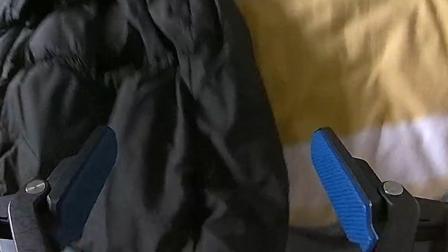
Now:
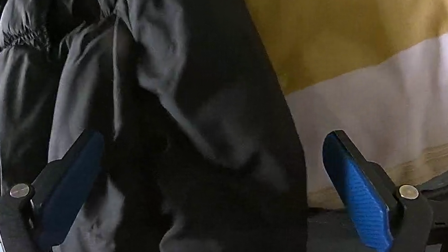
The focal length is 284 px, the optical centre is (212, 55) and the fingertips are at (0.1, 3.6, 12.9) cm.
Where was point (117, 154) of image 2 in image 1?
[178, 170]
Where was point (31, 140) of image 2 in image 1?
[70, 149]
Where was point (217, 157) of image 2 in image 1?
[243, 179]
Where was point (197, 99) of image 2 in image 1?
[238, 142]
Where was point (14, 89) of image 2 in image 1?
[60, 103]
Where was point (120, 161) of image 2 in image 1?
[181, 175]
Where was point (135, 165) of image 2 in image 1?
[189, 178]
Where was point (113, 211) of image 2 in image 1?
[173, 203]
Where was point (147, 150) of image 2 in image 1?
[195, 171]
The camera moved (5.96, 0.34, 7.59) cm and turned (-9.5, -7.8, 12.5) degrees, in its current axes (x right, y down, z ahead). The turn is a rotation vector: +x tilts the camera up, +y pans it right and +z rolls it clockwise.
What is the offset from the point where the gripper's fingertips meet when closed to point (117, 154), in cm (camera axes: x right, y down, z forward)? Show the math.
Match in image 1: (178, 170)
Lens distortion: large, but it mostly cancels out here
Without the rotation = (178, 170) rotated by (9.5, 7.8, -12.5) degrees = (237, 119)
Disparity in x = 237 - 117 = 120 px
Pixels from centre = 237 - 212 = 25 px
Depth = (focal length * move right - pixels from centre * move ahead) / disparity = (284 * 5.96 - 25 * 7.59) / 120 = (1692.64 - 189.75) / 120 = 1502.89 / 120 = 12.5 cm
Right of the camera: about -4.6 cm
Down from the camera: about 4.7 cm
Offset = (right, down, depth) - fingertips = (-4.6, 4.7, 12.5) - (0.1, 3.6, 12.9) = (-4.7, 1.1, -0.4) cm
Between the fingers? maybe
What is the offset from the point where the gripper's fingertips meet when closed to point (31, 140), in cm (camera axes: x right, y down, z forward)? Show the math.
Match in image 1: (70, 149)
Lens distortion: too large to triangulate
Depth by eye: about 18.6 cm
Right of the camera: about -14.4 cm
Down from the camera: about 6.8 cm
Offset = (right, down, depth) - fingertips = (-14.4, 6.8, 18.6) - (0.1, 3.6, 12.9) = (-14.5, 3.2, 5.7) cm
Between the fingers? no
